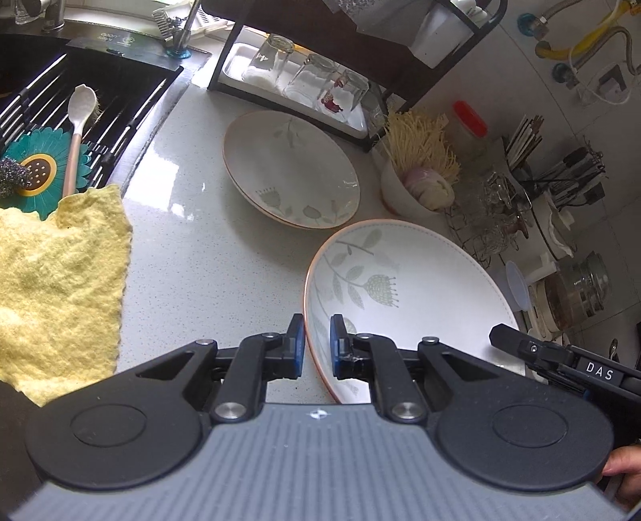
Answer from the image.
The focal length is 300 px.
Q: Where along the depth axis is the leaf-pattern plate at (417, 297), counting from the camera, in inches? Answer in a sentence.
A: The leaf-pattern plate at (417, 297) appears at a camera distance of 8.7 inches.
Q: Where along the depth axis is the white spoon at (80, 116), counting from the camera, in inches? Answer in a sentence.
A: The white spoon at (80, 116) appears at a camera distance of 11.6 inches.
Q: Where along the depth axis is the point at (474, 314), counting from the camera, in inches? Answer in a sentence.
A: The point at (474, 314) appears at a camera distance of 8.6 inches.
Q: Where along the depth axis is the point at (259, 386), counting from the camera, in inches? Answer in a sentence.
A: The point at (259, 386) appears at a camera distance of 2.8 inches.
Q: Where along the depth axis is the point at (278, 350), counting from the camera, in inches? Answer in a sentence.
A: The point at (278, 350) appears at a camera distance of 4.0 inches.
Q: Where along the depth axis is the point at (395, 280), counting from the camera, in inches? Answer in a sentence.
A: The point at (395, 280) appears at a camera distance of 8.7 inches.
